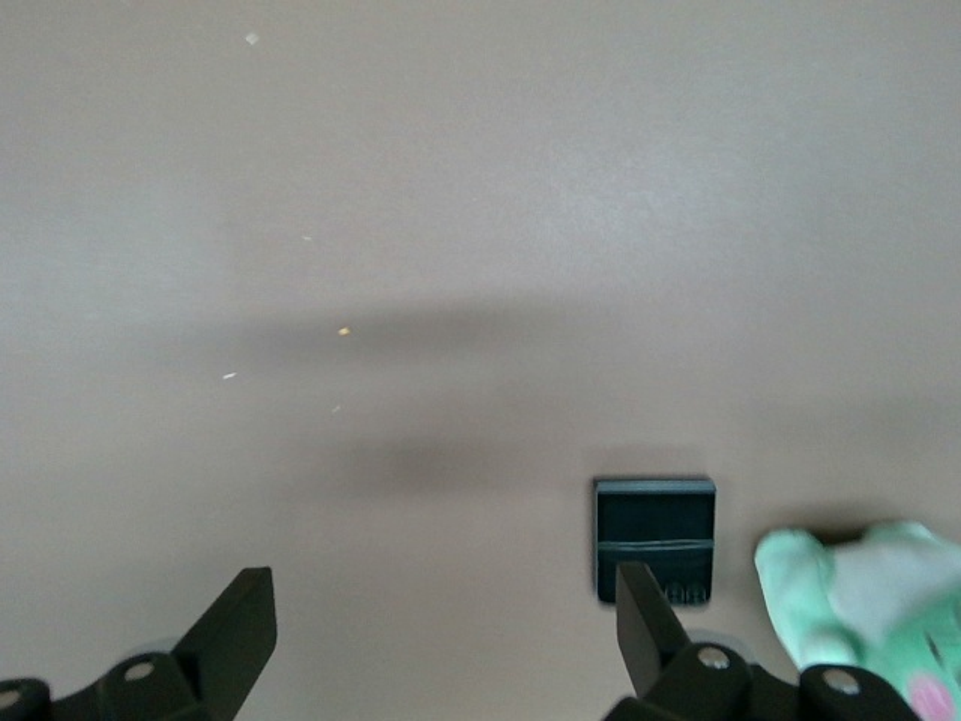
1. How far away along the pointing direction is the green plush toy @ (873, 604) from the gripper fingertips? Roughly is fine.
Around 93 millimetres
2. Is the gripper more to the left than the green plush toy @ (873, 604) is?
Yes
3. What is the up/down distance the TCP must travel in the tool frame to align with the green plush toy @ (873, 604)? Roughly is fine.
Down 63 millimetres
